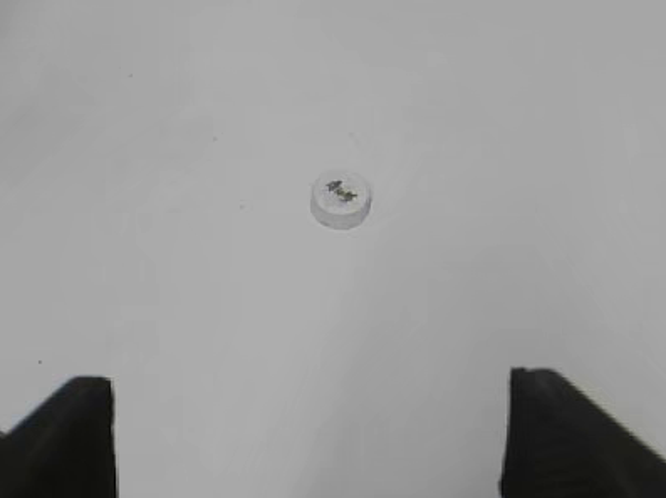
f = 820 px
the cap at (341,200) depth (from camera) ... 426 millimetres
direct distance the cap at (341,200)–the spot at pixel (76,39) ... 193 millimetres
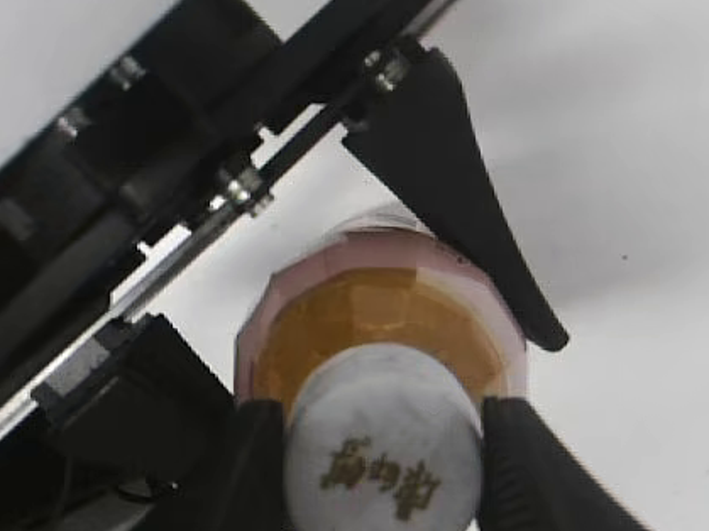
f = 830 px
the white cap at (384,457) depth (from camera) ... 114 millimetres
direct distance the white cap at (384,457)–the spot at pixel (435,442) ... 7 millimetres
